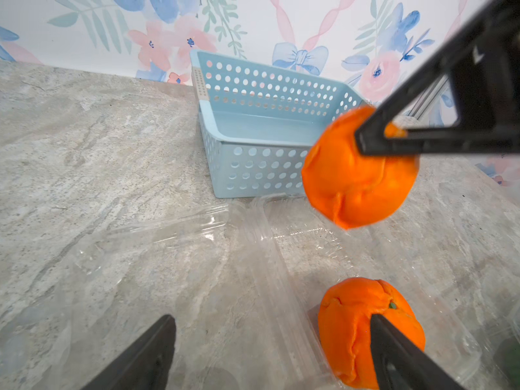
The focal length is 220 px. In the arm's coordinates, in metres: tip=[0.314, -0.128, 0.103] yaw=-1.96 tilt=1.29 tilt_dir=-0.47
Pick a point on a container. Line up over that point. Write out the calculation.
Container: pixel (316, 255)
Where the gripper would land: (239, 370)
Error right in the image ~ 0.074 m
Error up in the image ~ 0.103 m
Image right, in the arm's axes = (cos(yaw), sin(yaw)) = (cos(-1.96), sin(-1.96)) = (-0.379, -0.925)
Image up, in the arm's axes = (-sin(yaw), cos(yaw)) = (0.925, -0.379)
Move = error right * image right + error up * image up = 0.074 * (-0.379, -0.925) + 0.103 * (0.925, -0.379) = (0.067, -0.107) m
Target = tip + move = (0.314, -0.128) + (0.067, -0.107) = (0.381, -0.235) m
Distance to move = sqrt(0.067**2 + (-0.107)**2) = 0.126 m
Lined up before moving (within 0.02 m)? 0.126 >= 0.02, so no
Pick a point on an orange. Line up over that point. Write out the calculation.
Orange: pixel (357, 298)
Where the gripper would land: (239, 370)
Error right in the image ~ 0.068 m
Error up in the image ~ 0.030 m
Image right, in the arm's axes = (cos(yaw), sin(yaw)) = (cos(-1.96), sin(-1.96)) = (-0.379, -0.925)
Image up, in the arm's axes = (-sin(yaw), cos(yaw)) = (0.925, -0.379)
Move = error right * image right + error up * image up = 0.068 * (-0.379, -0.925) + 0.030 * (0.925, -0.379) = (0.002, -0.074) m
Target = tip + move = (0.314, -0.128) + (0.002, -0.074) = (0.316, -0.202) m
Distance to move = sqrt(0.002**2 + (-0.074)**2) = 0.074 m
Lined up before moving (within 0.02 m)? 0.074 >= 0.02, so no
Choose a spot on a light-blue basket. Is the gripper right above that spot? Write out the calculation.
Light-blue basket: pixel (268, 109)
Where the gripper would land: (239, 370)
Error right in the image ~ 0.006 m
Error up in the image ~ 0.372 m
Image right, in the arm's axes = (cos(yaw), sin(yaw)) = (cos(-1.96), sin(-1.96)) = (-0.379, -0.925)
Image up, in the arm's axes = (-sin(yaw), cos(yaw)) = (0.925, -0.379)
Move = error right * image right + error up * image up = 0.006 * (-0.379, -0.925) + 0.372 * (0.925, -0.379) = (0.342, -0.147) m
Target = tip + move = (0.314, -0.128) + (0.342, -0.147) = (0.656, -0.275) m
Distance to move = sqrt(0.342**2 + (-0.147)**2) = 0.372 m
Lined up (within 0.02 m)? 0.372 >= 0.02, so no
